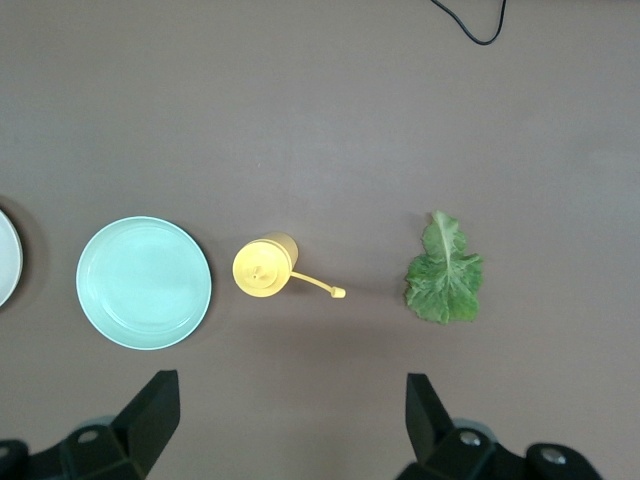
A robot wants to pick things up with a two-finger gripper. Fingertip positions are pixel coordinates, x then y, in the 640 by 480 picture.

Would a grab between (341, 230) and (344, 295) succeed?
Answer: No

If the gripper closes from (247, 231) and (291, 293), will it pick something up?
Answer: Yes

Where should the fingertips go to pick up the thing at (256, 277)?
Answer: [[263, 231], [264, 298]]

